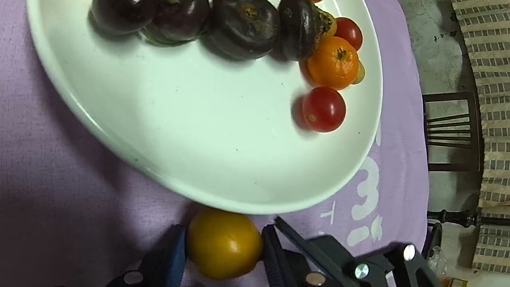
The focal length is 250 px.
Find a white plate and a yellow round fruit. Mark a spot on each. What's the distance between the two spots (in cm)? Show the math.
White plate: at (209, 125), depth: about 12.4 cm
Yellow round fruit: at (225, 244), depth: about 10.8 cm
Offset in the image plane: about 5.5 cm
Depth offset = 12.4 - 10.8 = 1.6 cm
Total distance = sqrt(offset in the image plane^2 + depth offset^2) = sqrt(5.5^2 + 1.6^2) = 5.7 cm
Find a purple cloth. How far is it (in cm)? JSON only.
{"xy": [15, 205], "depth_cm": 8.1}
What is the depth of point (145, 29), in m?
0.10
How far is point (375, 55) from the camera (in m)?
0.18
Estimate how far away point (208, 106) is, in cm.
12.4
